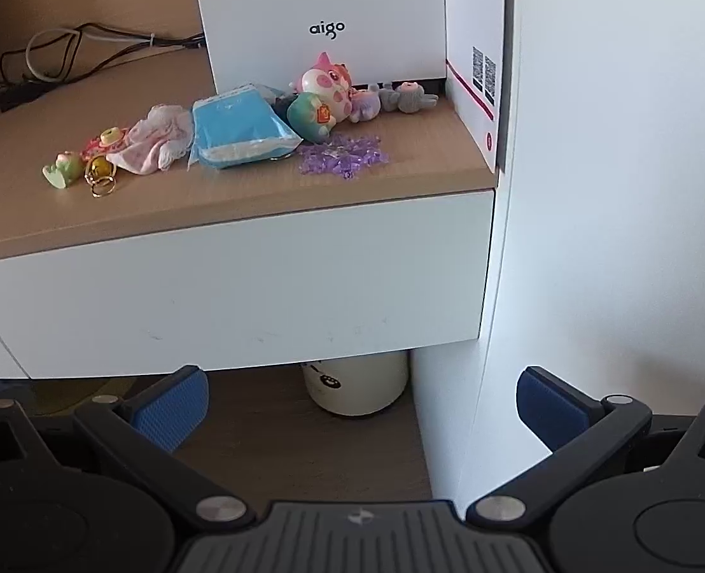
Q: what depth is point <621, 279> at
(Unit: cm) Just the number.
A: 18.2
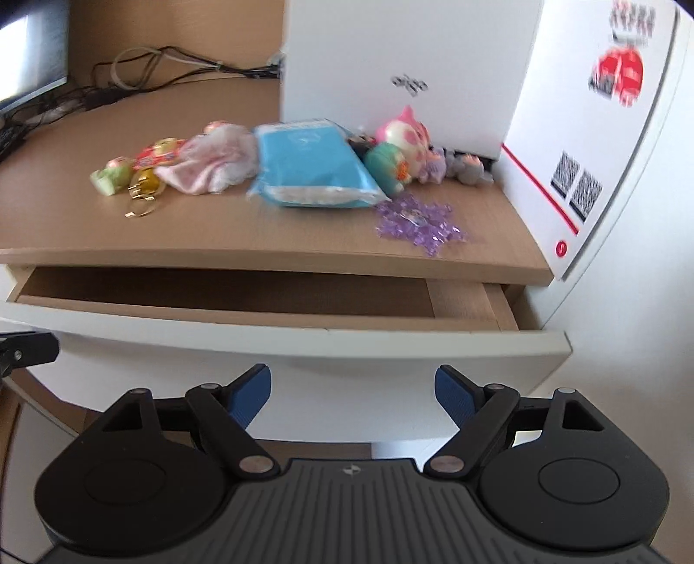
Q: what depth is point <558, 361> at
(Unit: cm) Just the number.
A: 18.6
